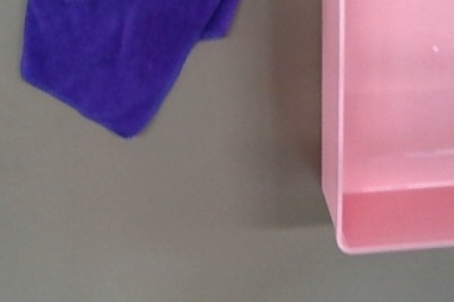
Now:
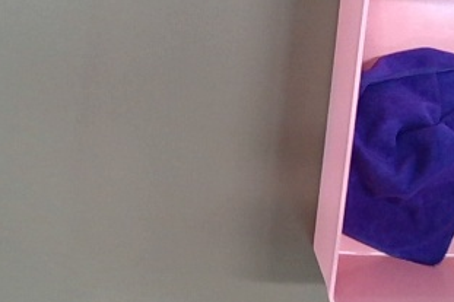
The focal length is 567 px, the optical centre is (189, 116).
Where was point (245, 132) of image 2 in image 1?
[234, 74]
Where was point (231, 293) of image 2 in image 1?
[241, 243]
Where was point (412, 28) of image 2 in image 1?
out of view
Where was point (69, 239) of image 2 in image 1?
[66, 206]
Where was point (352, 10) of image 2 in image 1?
out of view
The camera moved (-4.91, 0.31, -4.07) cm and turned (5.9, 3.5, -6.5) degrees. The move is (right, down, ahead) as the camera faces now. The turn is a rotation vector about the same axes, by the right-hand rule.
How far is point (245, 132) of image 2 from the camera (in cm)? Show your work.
Same point in image 1: (234, 74)
Lens distortion: small
With the camera's turn undone = (234, 74) rotated by (-5.9, -3.5, 6.5) degrees = (200, 136)
Shift in x = 200 − 245 = -45 px
Pixels from centre = 200 − 189 = 11 px
Depth = (focal length × move right − pixels from centre × move ahead) / shift = (567 × (-4.91) − 11 × (-4.07)) / (-45) = (-2783.97 − (-44.77)) / (-45) = -2739.2 / (-45) = 60.9 cm
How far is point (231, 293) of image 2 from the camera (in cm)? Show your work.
Same point in image 1: (241, 243)
Lens distortion: small
With the camera's turn undone = (241, 243) rotated by (-5.9, -3.5, 6.5) degrees = (189, 309)
Shift in x = 189 − 231 = -42 px
Pixels from centre = 189 − 189 = 0 px
Depth = (focal length × move right − pixels from centre × move ahead) / shift = (567 × (-4.91) − 0 × (-4.07)) / (-42) = (-2783.97 − 0) / (-42) = -2783.97 / (-42) = 66.3 cm
